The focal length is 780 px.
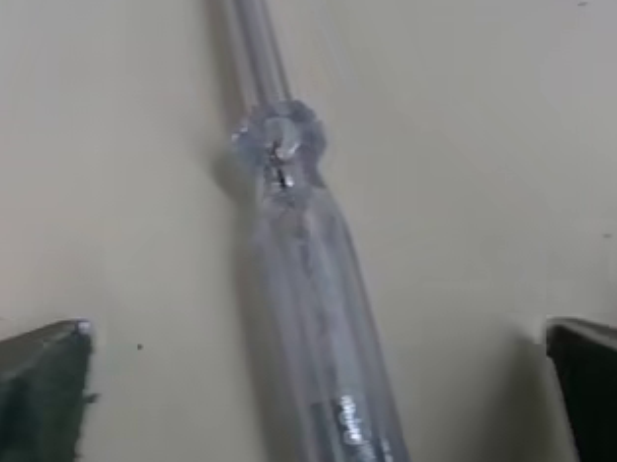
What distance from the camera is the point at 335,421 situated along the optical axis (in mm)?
91

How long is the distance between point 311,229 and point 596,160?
4.3 cm

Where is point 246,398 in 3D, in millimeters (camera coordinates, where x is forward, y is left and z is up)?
(96, 8, -21)

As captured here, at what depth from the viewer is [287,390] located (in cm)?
9.6

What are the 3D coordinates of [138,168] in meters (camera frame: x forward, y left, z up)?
(0.108, 0.023, 0.009)

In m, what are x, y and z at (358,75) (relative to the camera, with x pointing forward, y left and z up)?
(0.115, -0.007, 0.022)

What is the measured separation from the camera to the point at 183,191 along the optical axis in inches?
4.21

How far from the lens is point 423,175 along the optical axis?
10.9cm

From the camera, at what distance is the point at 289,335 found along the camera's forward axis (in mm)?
97

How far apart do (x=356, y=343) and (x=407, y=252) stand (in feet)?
0.05

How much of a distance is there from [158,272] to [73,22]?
42 millimetres

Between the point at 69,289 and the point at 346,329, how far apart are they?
36mm

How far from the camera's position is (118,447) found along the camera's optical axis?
92 millimetres

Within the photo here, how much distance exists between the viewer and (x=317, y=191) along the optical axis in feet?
0.35

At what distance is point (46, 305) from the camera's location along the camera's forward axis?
0.326ft

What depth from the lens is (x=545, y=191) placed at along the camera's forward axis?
0.11 meters
